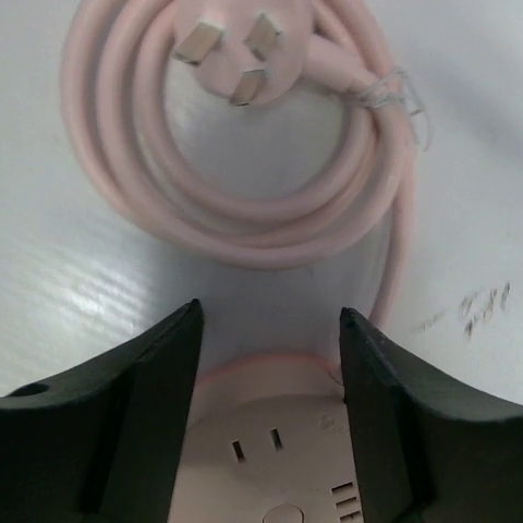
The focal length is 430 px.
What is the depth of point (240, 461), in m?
0.138
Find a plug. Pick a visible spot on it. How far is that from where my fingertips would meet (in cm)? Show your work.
Where the fingertips would meet: pixel (270, 315), depth ≈ 14.9 cm
Plug: pixel (243, 46), depth ≈ 12.2 cm
Ahead = object depth - fingertip depth = 12.2 - 14.9 = -2.7 cm
Right of the fingertips ≈ -0.7 cm
Down from the fingertips ≈ -8.0 cm
Distance = √(ahead² + right² + down²) = √((-2.7)² + (-0.7)² + (-8.0)²) = 8.5 cm
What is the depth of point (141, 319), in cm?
14.9
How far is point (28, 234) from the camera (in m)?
0.137
